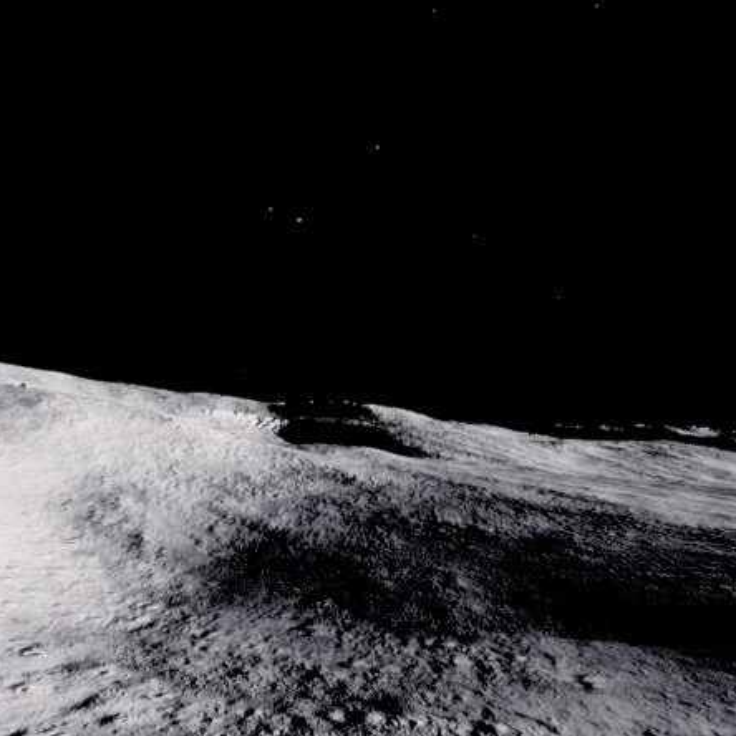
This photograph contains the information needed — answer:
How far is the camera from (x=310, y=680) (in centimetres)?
2316

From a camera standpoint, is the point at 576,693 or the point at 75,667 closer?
the point at 576,693

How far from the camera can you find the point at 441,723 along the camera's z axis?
17.5 meters

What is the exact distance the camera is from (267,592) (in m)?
42.8

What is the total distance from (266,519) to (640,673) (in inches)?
1941

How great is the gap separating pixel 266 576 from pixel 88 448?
3914 centimetres

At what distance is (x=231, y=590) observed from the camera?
44013mm

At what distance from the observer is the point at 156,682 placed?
2199cm

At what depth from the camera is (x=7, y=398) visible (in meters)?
79.7

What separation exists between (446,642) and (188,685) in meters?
15.1

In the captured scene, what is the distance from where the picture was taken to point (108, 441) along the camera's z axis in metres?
77.8

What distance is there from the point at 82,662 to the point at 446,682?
17.1 meters

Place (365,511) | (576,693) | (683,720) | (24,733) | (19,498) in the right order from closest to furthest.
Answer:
(24,733) < (683,720) < (576,693) < (19,498) < (365,511)

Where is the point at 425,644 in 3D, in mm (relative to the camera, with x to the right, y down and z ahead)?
(3403, 16497, 29640)

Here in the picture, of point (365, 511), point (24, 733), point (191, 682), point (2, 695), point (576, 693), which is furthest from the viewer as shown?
point (365, 511)

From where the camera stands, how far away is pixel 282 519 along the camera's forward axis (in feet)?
215

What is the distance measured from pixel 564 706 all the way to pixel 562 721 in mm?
1779

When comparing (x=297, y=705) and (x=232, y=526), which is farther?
(x=232, y=526)

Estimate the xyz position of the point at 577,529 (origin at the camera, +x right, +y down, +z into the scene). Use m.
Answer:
(25.51, 20.03, 61.43)

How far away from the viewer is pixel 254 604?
131ft

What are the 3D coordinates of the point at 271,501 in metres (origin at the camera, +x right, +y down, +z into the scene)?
(-13.26, 19.03, 72.38)

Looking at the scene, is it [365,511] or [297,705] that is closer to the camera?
[297,705]

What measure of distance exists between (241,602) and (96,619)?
403 inches
